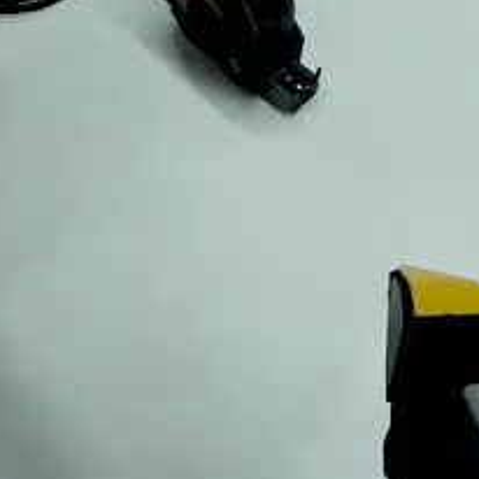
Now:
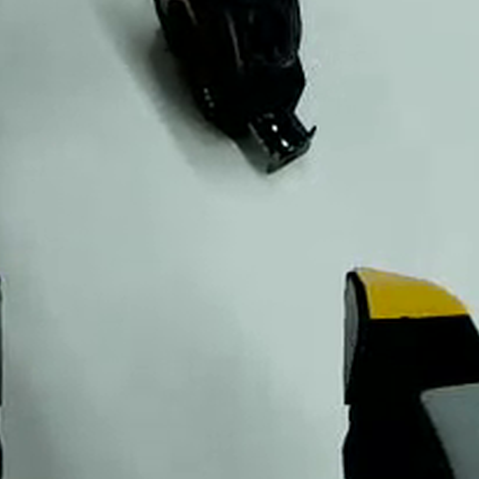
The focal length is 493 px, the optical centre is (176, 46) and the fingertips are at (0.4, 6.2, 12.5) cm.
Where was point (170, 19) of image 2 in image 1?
[189, 14]
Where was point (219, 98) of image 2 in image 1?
[244, 64]
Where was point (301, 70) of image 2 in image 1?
[298, 29]
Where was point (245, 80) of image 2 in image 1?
[261, 44]
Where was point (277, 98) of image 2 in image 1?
[286, 55]
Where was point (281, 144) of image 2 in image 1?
[297, 88]
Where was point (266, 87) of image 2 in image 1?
[278, 45]
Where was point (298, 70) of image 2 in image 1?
[296, 29]
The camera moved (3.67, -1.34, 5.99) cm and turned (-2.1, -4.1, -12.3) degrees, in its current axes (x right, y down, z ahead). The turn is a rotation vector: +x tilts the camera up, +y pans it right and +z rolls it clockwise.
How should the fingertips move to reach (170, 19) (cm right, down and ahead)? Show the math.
In image 1: (189, 14)
Lens distortion: small
Without the rotation = (189, 14) rotated by (2.1, 4.1, 12.3) degrees = (233, 3)
Disparity in x = 233 − 170 = 63 px
Pixels from centre = 233 − 176 = 57 px
Depth = (focal length × move right − pixels from centre × move ahead) ÷ disparity = (493 × 3.67 − 57 × 5.99) ÷ 63 = (1809.31 − 341.43) ÷ 63 = 1467.88 ÷ 63 = 23.3 cm
Right of the camera = (x − centre x) × depth ÷ focal length = (170 − 176) × 23.3 ÷ 493 = -0.3 cm
Down from the camera = (y − centre y) × depth ÷ focal length = (19 − 46) × 23.3 ÷ 493 = -1.3 cm
From the fingertips = (right, down, depth) − fingertips = (-0.3, -1.3, 23.3) − (0.4, 6.2, 12.5) = (-0.7, -7.5, 10.8) cm
Between the fingers? no
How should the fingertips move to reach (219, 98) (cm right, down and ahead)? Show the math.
In image 1: (244, 64)
Lens distortion: small
Without the rotation = (244, 64) rotated by (2.1, 4.1, 12.3) degrees = (276, 64)
Disparity in x = 276 − 219 = 57 px
Pixels from centre = 276 − 176 = 100 px
Depth = (focal length × move right − pixels from centre × move ahead) ÷ disparity = (493 × 3.67 − 100 × 5.99) ÷ 57 = (1809.31 − 599) ÷ 57 = 1210.31 ÷ 57 = 21.2 cm
Right of the camera = (x − centre x) × depth ÷ focal length = (219 − 176) × 21.2 ÷ 493 = 1.8 cm
Down from the camera = (y − centre y) × depth ÷ focal length = (98 − 46) × 21.2 ÷ 493 = 2.2 cm
From the fingertips = (right, down, depth) − fingertips = (1.8, 2.2, 21.2) − (0.4, 6.2, 12.5) = (1.4, -4.0, 8.7) cm
Between the fingers? no
